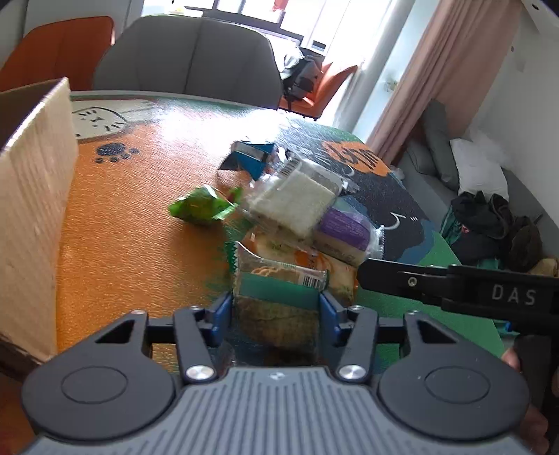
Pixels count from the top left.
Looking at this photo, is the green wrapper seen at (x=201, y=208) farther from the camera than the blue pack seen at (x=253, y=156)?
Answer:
no
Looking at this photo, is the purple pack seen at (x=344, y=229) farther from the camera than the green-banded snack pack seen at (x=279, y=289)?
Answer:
yes
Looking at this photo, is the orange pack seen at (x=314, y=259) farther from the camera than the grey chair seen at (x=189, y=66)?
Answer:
no
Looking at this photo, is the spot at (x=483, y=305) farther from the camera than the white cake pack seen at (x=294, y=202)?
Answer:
no
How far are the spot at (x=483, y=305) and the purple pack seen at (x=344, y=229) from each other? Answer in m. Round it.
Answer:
0.13 m
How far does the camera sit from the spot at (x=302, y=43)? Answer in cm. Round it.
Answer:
248 cm
